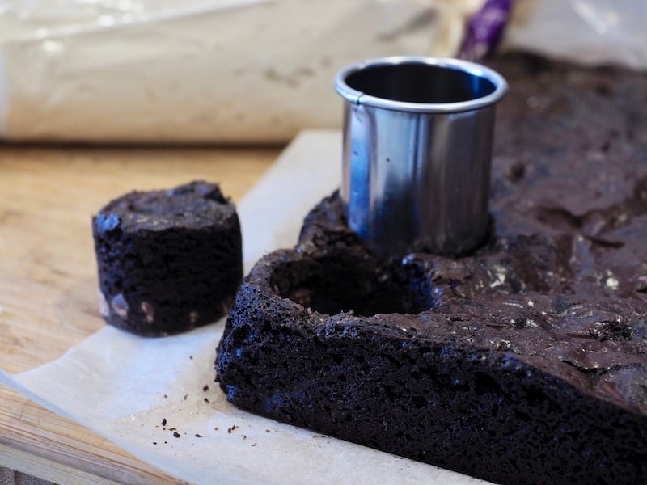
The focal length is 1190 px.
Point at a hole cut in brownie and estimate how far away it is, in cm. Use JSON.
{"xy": [353, 284], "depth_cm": 39.1}
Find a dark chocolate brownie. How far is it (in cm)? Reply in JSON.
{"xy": [168, 258], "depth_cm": 38.6}
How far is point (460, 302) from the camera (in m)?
0.35
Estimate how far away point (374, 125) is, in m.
0.38
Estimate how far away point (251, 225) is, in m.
0.47
